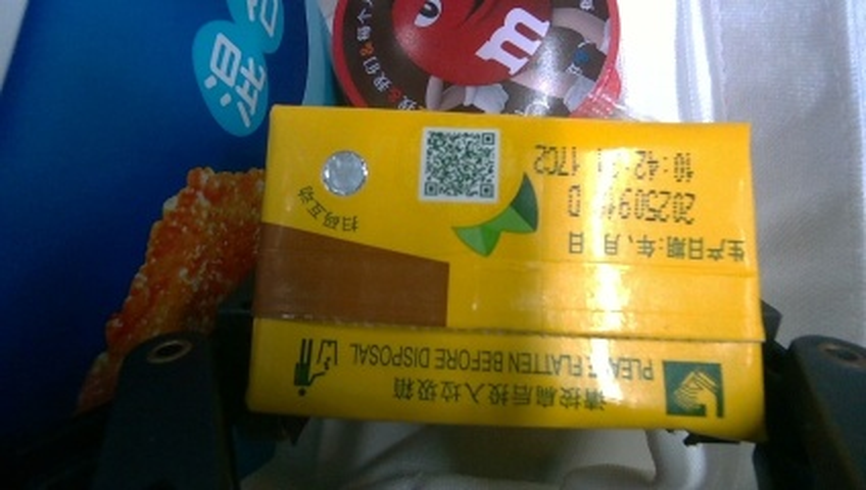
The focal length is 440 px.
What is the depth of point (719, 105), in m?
0.104
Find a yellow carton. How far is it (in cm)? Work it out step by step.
Position in the image: (507, 282)
Endpoints: (259, 261), (757, 282)
Span in the image = √((757 - 259)² + (282 - 261)²) = 498 px
Physical span ≈ 5.9 cm
Distance = focal length × physical span / span in the image = 440 × 5.9 / 498 = 5.2 cm
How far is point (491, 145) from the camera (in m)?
0.053
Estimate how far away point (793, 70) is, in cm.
9.3
